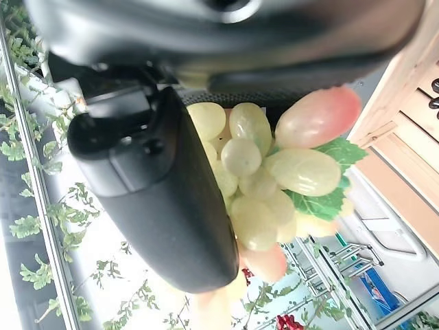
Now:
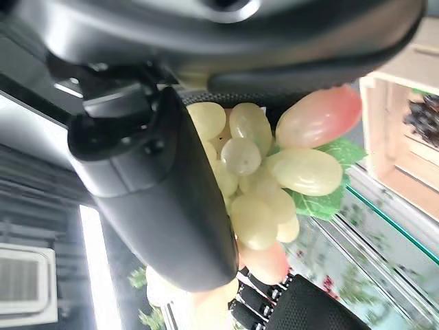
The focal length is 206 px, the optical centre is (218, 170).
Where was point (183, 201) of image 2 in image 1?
on the gripper
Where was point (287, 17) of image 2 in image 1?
on the gripper
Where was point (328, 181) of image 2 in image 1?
moved
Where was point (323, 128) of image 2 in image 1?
moved
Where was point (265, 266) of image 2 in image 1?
moved
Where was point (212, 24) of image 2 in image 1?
on the gripper
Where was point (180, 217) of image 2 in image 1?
on the gripper
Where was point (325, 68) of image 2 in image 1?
on the gripper
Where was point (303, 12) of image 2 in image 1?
on the gripper
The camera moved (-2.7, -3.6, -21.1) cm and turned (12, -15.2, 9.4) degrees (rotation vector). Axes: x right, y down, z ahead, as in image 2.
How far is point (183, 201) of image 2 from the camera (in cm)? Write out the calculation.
In image 1: it moves with the camera, so can't triangulate
Depth ≈ 6.4 cm
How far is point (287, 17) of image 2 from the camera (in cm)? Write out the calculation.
In image 1: it moves with the camera, so can't triangulate
Depth ≈ 4.4 cm
